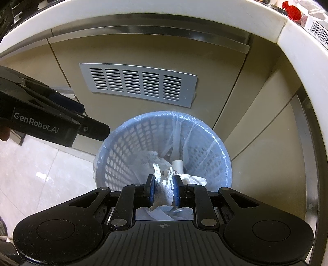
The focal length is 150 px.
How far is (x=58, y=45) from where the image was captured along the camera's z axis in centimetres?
19.8

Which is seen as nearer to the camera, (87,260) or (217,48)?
(87,260)

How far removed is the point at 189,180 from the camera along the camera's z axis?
5.98 inches

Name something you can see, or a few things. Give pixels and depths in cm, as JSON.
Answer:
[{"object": "silver vent grille", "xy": [139, 84], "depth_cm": 26.2}, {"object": "crumpled white tissue", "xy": [164, 184], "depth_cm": 12.8}]

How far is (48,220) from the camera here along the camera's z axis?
46mm

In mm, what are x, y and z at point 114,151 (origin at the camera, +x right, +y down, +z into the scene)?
(-93, 19, 288)

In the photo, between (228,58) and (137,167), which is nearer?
(228,58)

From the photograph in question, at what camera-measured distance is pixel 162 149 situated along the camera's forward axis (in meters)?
0.390

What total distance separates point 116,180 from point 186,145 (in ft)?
0.562

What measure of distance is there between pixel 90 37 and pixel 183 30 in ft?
0.492

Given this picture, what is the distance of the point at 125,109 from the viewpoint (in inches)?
13.49

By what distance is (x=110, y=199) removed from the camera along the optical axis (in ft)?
0.269

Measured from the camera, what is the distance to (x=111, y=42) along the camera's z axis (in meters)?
0.191

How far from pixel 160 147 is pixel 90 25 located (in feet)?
1.021

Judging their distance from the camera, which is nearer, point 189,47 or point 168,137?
point 189,47

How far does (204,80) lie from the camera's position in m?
0.219

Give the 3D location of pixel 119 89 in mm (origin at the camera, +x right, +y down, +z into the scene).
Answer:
(-85, -103, 287)

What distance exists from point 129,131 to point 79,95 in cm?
17.4
